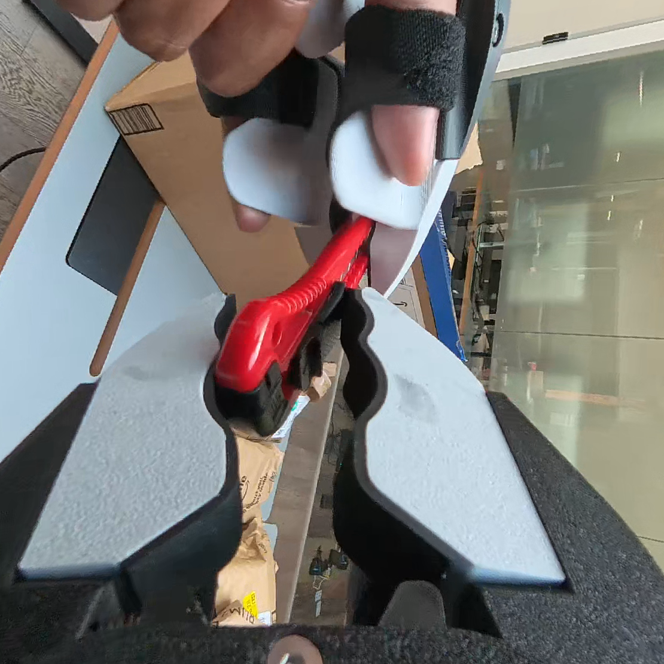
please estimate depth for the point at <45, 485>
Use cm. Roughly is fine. 7 centimetres
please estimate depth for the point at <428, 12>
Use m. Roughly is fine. 0.12 metres
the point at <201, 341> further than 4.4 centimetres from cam yes
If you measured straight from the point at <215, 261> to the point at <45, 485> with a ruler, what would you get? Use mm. 779 millimetres
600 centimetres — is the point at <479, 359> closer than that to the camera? yes
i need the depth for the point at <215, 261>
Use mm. 818 millimetres
